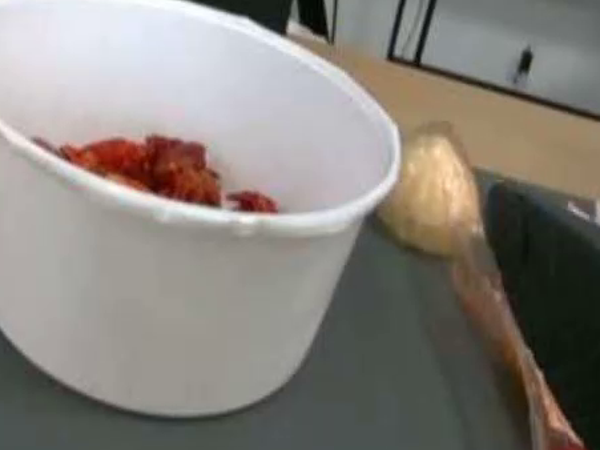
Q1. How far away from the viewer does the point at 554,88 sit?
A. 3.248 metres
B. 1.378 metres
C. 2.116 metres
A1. A.

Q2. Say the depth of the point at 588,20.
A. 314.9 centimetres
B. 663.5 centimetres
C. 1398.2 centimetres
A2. A.

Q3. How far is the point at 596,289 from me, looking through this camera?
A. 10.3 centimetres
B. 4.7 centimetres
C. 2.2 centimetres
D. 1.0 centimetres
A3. A.

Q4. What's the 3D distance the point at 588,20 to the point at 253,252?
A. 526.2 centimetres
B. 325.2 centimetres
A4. B.

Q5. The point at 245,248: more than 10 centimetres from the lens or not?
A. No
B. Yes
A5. B.

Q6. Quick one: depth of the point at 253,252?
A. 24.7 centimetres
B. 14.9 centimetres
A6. A.

